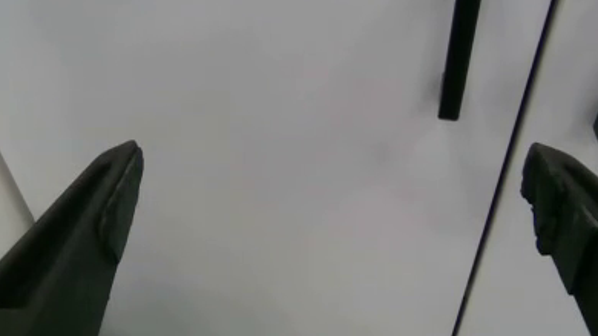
Operator: Report the depth value at the spot at pixel 341,37.
Robot: 10.7 inches
Operator: Distance of the spot at pixel 571,194 from the lens?
Robot: 4.1 inches
Operator: Compute the depth of the spot at pixel 275,306 in camera coordinates.
Robot: 17.3 inches
Operator: Is it the spot at pixel 506,206 or the spot at pixel 292,235 that's farther from the camera?
Robot: the spot at pixel 292,235
Operator: Estimate depth: the spot at pixel 160,157.
Robot: 14.6 inches
